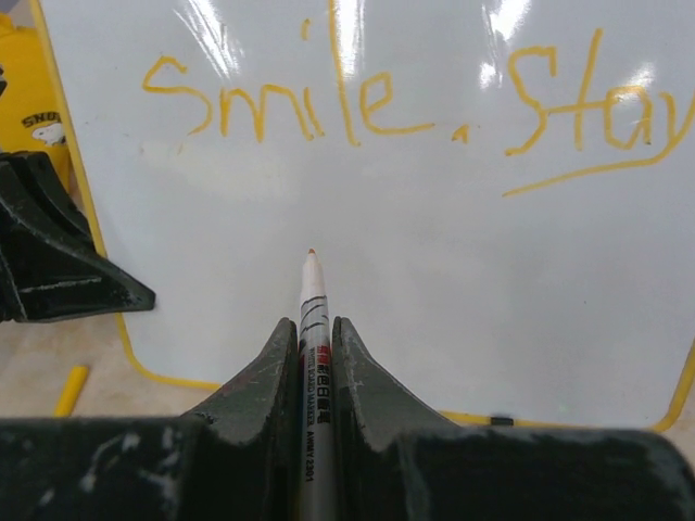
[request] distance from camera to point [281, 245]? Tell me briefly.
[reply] About 0.267 m.
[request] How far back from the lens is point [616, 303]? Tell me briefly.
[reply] Maybe 0.244 m.
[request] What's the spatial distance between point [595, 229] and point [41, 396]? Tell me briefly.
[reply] 0.406 m or so.
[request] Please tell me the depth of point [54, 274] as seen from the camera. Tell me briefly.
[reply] Close to 0.284 m.
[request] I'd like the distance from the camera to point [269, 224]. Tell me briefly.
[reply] Somewhere near 0.262 m.
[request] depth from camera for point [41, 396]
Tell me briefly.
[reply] That's 0.362 m.
